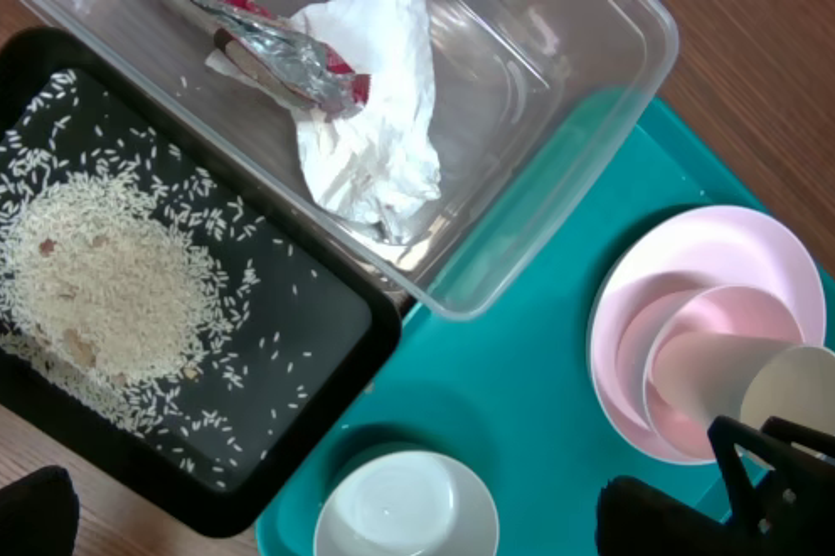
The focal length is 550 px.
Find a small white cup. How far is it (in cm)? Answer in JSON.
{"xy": [408, 524], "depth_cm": 38.9}
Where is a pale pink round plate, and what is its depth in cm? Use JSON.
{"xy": [721, 245], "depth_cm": 38.7}
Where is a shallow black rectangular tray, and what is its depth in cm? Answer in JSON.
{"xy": [44, 51], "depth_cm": 31.5}
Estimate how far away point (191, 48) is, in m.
0.327
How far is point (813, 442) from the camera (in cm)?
28.7
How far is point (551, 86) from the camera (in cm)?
35.8
